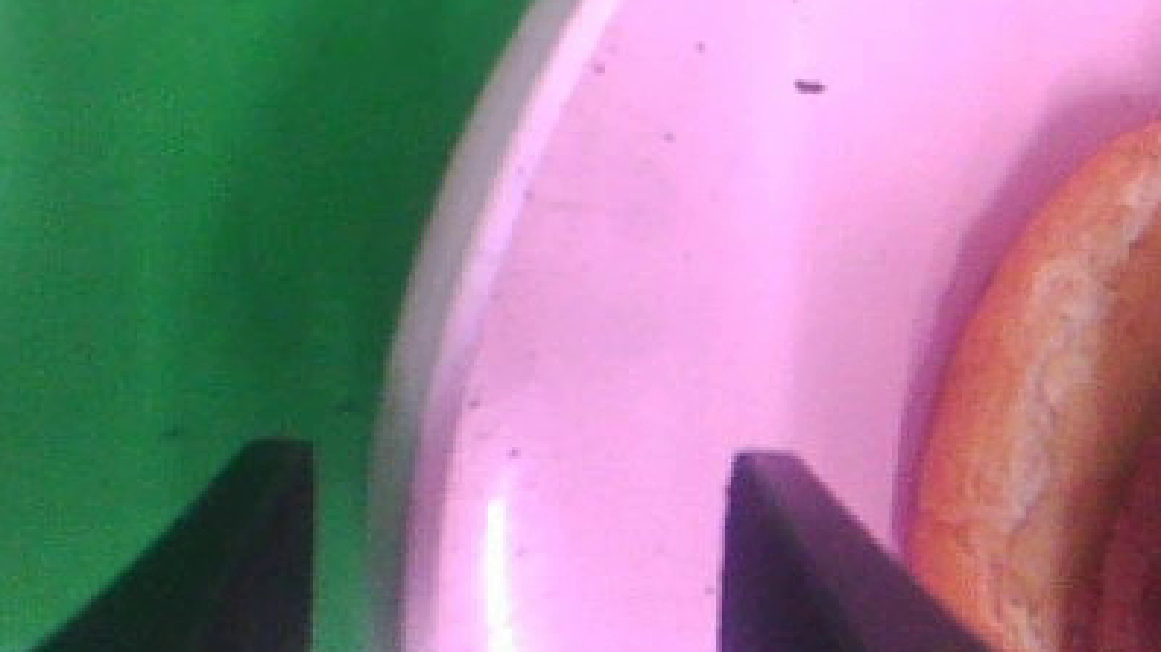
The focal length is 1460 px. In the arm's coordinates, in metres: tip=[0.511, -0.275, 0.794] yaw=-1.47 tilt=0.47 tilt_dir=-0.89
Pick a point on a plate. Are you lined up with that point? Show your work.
Plate: at (770, 252)
Going straight down, the gripper lands at: (432, 462)
Error right in the image ≈ 0.040 m
Error up in the image ≈ 0.018 m
Image right, in the arm's axes = (cos(yaw), sin(yaw)) = (cos(-1.47), sin(-1.47)) = (0.101, -0.995)
Image up, in the arm's axes = (-sin(yaw), cos(yaw)) = (0.995, 0.101)
Move = error right × image right + error up × image up = 0.040 × (0.101, -0.995) + 0.018 × (0.995, 0.101) = (0.022, -0.038) m
Goal = tip + move = (0.511, -0.275) + (0.022, -0.038) = (0.533, -0.313) m
Distance to move = √(0.022² + (-0.038)²) = 0.044 m
Lined up (within 0.02 m)? 0.044 ≥ 0.02, so no
